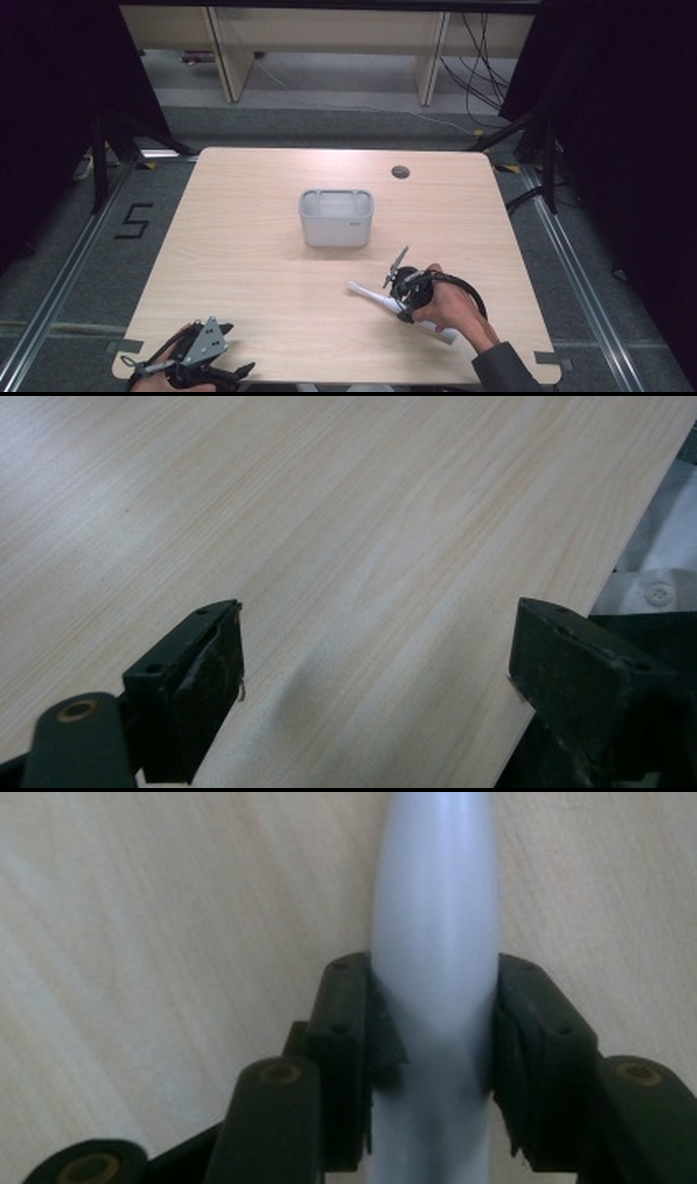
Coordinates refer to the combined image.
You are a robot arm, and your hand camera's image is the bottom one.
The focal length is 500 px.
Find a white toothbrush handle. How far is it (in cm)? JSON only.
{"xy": [436, 969], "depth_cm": 8.3}
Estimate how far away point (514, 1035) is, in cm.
8.1
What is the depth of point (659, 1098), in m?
0.063
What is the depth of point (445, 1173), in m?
0.086
